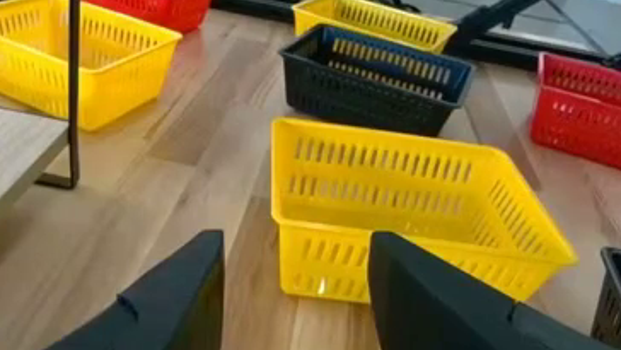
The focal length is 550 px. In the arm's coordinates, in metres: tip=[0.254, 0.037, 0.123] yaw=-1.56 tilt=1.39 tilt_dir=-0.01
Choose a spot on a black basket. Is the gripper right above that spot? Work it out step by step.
Black basket: pixel (364, 81)
Spot straight below the gripper: below the image
Offset right in the image ≈ 0.084 m
Offset up in the image ≈ 0.327 m
Image right, in the arm's axes = (cos(yaw), sin(yaw)) = (cos(-1.56), sin(-1.56)) = (0.011, -1.000)
Image up, in the arm's axes = (-sin(yaw), cos(yaw)) = (1.000, 0.011)
Move = offset right × image right + offset up × image up = 0.084 × (0.011, -1.000) + 0.327 × (1.000, 0.011) = (0.328, -0.080) m
Target = tip + move = (0.254, 0.037) + (0.328, -0.080) = (0.582, -0.043) m
Distance to move = √(0.328² + (-0.080)²) = 0.338 m
Lined up (within 0.02 m)? 0.338 ≥ 0.02, so no
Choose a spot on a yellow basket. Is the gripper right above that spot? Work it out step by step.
Yellow basket: pixel (364, 181)
Spot straight below the gripper: below the image
Offset right in the image ≈ 0.075 m
Offset up in the image ≈ 0.228 m
Image right, in the arm's axes = (cos(yaw), sin(yaw)) = (cos(-1.56), sin(-1.56)) = (0.011, -1.000)
Image up, in the arm's axes = (-sin(yaw), cos(yaw)) = (1.000, 0.011)
Move = offset right × image right + offset up × image up = 0.075 × (0.011, -1.000) + 0.228 × (1.000, 0.011) = (0.229, -0.072) m
Target = tip + move = (0.254, 0.037) + (0.229, -0.072) = (0.483, -0.035) m
Distance to move = √(0.229² + (-0.072)²) = 0.240 m
Lined up (within 0.02 m)? 0.240 ≥ 0.02, so no
